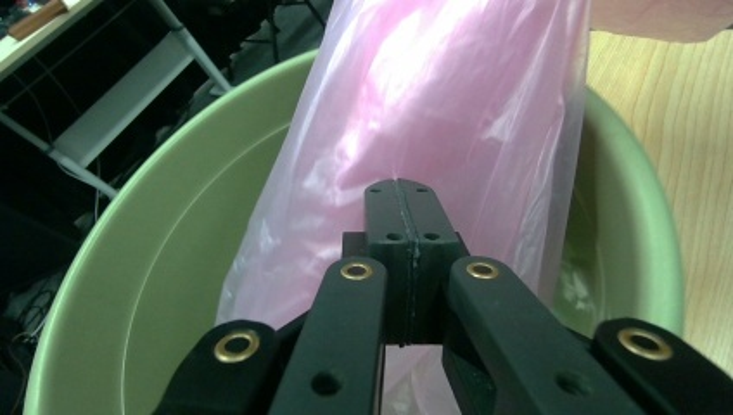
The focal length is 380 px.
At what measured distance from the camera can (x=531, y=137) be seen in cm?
10.7

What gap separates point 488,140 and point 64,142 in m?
1.892

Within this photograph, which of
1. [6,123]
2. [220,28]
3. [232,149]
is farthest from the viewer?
[220,28]

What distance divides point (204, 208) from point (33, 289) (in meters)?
1.951

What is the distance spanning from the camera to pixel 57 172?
154.8cm

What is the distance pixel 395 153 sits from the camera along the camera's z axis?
0.386 ft

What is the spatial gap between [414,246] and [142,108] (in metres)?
1.966

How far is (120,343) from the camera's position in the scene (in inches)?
6.59

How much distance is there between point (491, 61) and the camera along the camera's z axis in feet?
0.359

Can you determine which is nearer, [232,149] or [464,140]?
[464,140]

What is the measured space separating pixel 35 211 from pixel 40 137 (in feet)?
1.117

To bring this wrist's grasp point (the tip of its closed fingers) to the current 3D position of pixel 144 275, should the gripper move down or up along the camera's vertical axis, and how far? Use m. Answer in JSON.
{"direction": "down", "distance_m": 0.027}

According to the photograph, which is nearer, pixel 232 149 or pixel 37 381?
pixel 37 381

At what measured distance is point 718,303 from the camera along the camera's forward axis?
237 mm

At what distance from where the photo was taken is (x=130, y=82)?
5.469 ft

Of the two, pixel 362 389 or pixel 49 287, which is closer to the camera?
pixel 362 389

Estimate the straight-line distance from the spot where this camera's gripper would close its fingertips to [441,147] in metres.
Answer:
0.029

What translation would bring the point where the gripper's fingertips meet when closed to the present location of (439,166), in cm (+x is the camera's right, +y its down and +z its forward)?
(1.3, -2.0, 0.2)

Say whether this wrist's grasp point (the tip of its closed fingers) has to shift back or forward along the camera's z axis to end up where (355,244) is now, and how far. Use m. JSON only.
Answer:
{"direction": "back", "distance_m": 0.022}

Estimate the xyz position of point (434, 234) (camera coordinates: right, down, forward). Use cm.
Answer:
(1.5, 0.6, 8.4)

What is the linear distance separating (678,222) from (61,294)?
0.374m

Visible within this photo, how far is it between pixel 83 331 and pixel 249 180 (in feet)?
0.362

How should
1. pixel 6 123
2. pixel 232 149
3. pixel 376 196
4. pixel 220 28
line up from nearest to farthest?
pixel 376 196
pixel 232 149
pixel 6 123
pixel 220 28

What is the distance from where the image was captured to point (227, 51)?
1.987 meters

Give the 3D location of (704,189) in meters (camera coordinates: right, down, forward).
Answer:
(0.251, -0.014, 0.276)

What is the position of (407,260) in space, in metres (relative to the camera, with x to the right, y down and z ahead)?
(0.009, 0.011, 0.080)

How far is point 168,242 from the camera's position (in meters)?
0.200
